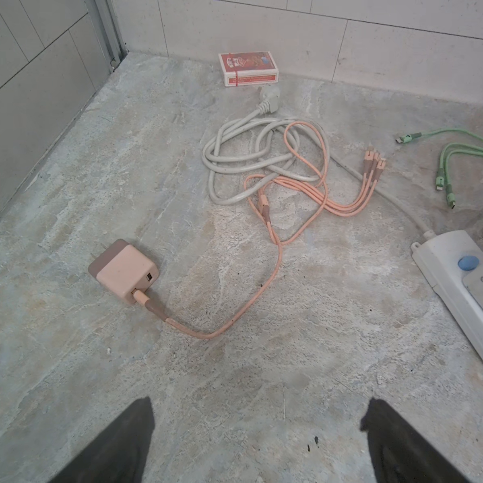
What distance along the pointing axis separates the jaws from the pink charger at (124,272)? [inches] Approximately 6.0 inches.
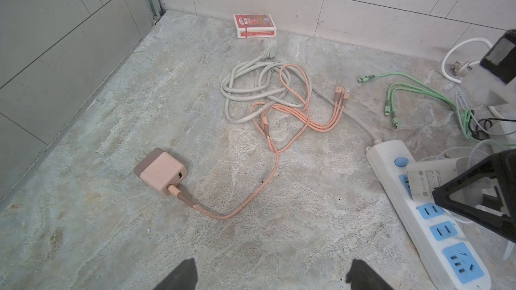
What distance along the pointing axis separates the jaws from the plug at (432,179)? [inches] Approximately 5.1 inches.
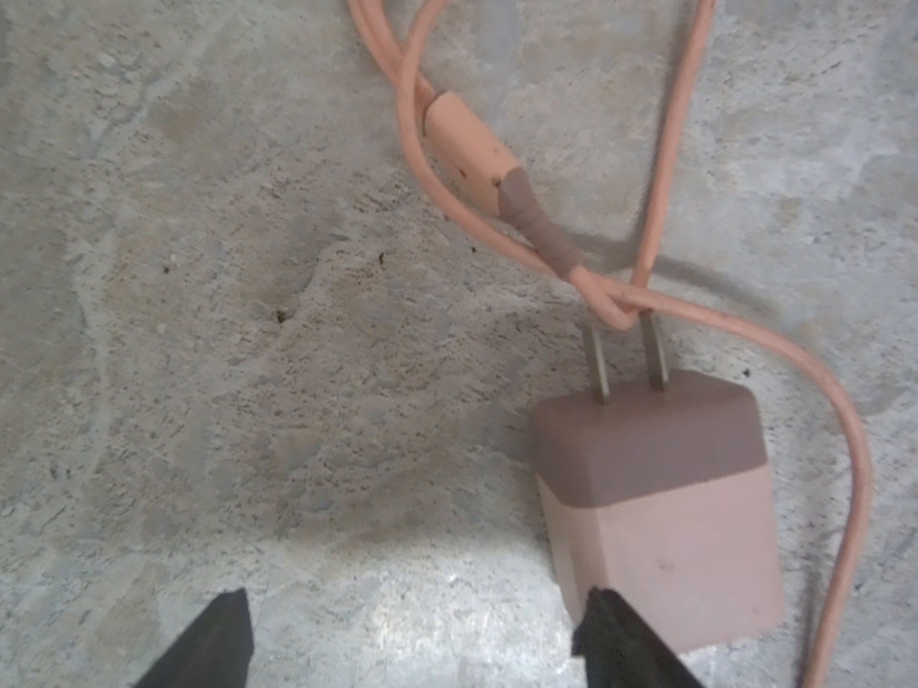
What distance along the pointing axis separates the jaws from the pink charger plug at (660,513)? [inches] Approximately 0.6 inches.
